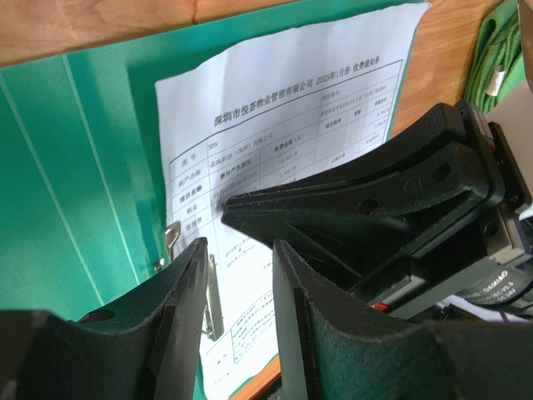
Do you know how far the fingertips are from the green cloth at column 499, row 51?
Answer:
0.336 meters
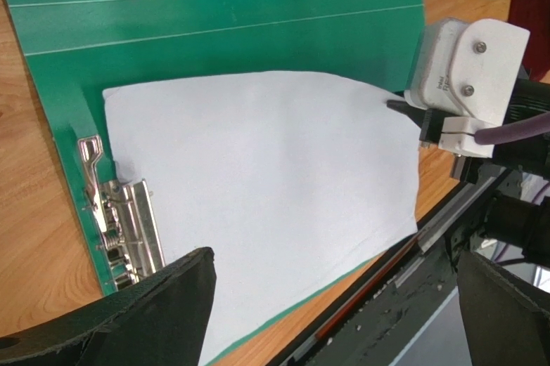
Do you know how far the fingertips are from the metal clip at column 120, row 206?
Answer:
0.168 meters
